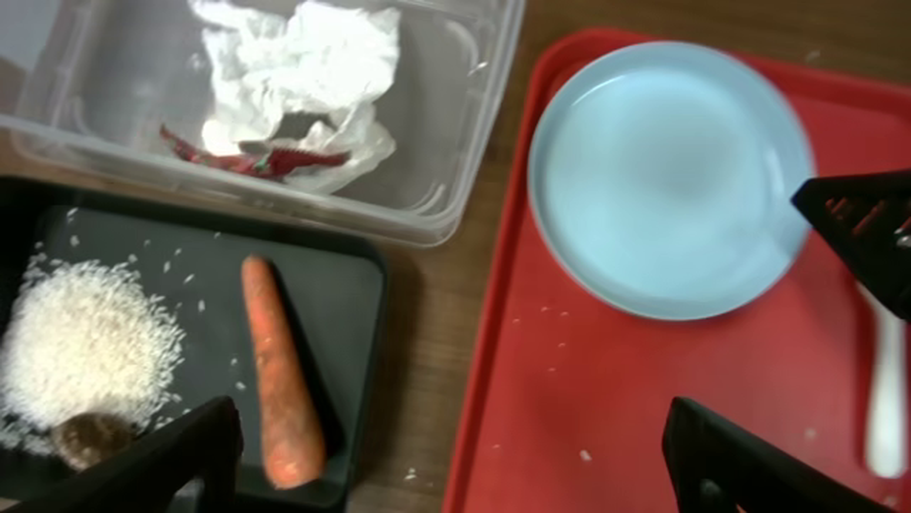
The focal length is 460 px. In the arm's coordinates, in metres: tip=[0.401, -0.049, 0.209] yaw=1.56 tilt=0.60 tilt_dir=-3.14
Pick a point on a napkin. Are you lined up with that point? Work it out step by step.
Napkin: pixel (298, 64)
Going straight down, the gripper lands at: (457, 354)
Offset right in the image ~ -0.106 m
Offset up in the image ~ 0.189 m
Image right, in the arm's axes = (cos(yaw), sin(yaw)) = (cos(1.56), sin(1.56)) = (0.011, 1.000)
Image up, in the arm's axes = (-sin(yaw), cos(yaw)) = (-1.000, 0.011)
Move = offset right * image right + offset up * image up = -0.106 * (0.011, 1.000) + 0.189 * (-1.000, 0.011) = (-0.190, -0.104) m
Target = tip + move = (0.401, -0.049) + (-0.190, -0.104) = (0.211, -0.153) m
Distance to move = sqrt((-0.190)**2 + (-0.104)**2) = 0.217 m
Lined up (within 0.02 m)? 0.217 >= 0.02, so no
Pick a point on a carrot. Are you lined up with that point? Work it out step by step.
Carrot: pixel (278, 372)
Going straight down, the gripper lands at: (457, 354)
Offset right in the image ~ -0.110 m
Offset up in the image ~ -0.010 m
Image right, in the arm's axes = (cos(yaw), sin(yaw)) = (cos(1.56), sin(1.56)) = (0.011, 1.000)
Image up, in the arm's axes = (-sin(yaw), cos(yaw)) = (-1.000, 0.011)
Move = offset right * image right + offset up * image up = -0.110 * (0.011, 1.000) + (-0.010) * (-1.000, 0.011) = (0.009, -0.110) m
Target = tip + move = (0.401, -0.049) + (0.009, -0.110) = (0.410, -0.159) m
Distance to move = sqrt(0.009**2 + (-0.110)**2) = 0.110 m
Lined up (within 0.02 m)? 0.110 >= 0.02, so no
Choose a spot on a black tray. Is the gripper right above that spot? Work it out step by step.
Black tray: pixel (356, 285)
Going straight down, the gripper lands at: (457, 354)
Offset right in the image ~ -0.069 m
Offset up in the image ~ 0.045 m
Image right, in the arm's axes = (cos(yaw), sin(yaw)) = (cos(1.56), sin(1.56)) = (0.011, 1.000)
Image up, in the arm's axes = (-sin(yaw), cos(yaw)) = (-1.000, 0.011)
Move = offset right * image right + offset up * image up = -0.069 * (0.011, 1.000) + 0.045 * (-1.000, 0.011) = (-0.046, -0.069) m
Target = tip + move = (0.401, -0.049) + (-0.046, -0.069) = (0.355, -0.118) m
Distance to move = sqrt((-0.046)**2 + (-0.069)**2) = 0.083 m
Lined up (within 0.02 m)? 0.083 >= 0.02, so no
